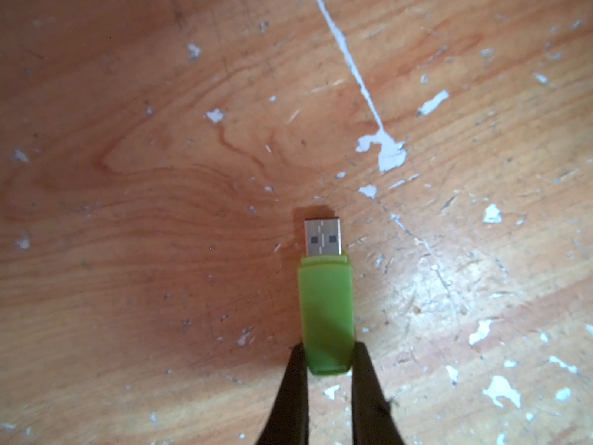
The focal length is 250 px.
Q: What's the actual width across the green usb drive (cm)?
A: 1.8 centimeters
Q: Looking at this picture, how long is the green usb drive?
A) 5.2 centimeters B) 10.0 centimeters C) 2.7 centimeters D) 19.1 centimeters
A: A
